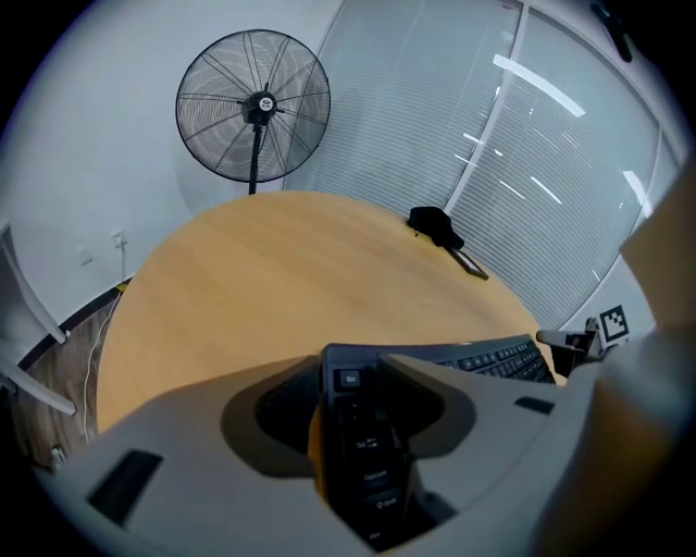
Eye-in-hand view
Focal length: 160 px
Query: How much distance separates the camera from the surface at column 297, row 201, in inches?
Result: roughly 15.0 inches
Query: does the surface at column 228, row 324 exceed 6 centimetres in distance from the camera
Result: yes
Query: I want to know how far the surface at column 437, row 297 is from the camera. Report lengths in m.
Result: roughly 0.252 metres
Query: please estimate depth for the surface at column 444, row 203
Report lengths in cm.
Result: roughly 69.8 centimetres
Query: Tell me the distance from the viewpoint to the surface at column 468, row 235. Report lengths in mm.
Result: roughly 706 millimetres
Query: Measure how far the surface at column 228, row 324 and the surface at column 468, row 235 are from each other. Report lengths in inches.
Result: roughly 37.2 inches
